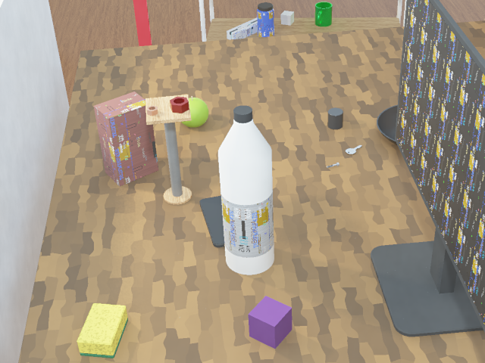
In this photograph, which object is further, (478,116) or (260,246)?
(260,246)

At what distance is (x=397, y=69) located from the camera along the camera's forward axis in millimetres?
1985

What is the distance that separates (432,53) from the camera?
1193 mm

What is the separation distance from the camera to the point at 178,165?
1523 millimetres

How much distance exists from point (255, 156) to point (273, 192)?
340 millimetres

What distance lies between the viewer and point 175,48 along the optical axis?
7.028 feet

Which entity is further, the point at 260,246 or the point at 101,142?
the point at 101,142

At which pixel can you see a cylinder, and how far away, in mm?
(335, 119), 1741 mm

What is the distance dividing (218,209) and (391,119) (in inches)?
19.16

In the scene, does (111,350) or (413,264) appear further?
(413,264)

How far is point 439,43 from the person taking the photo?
1.153 metres

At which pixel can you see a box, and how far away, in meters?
[126,138], 1.564 meters

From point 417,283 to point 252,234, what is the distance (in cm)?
29.4

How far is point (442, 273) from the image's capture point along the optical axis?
127.5cm

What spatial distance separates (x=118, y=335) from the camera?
1244 millimetres

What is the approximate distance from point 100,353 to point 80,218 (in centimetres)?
37.4

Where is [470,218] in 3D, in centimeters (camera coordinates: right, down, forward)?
(31.8, 5.1, 108.1)

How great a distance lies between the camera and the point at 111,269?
55.15 inches

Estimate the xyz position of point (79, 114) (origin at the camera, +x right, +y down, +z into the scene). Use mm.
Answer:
(-390, -161, 1864)
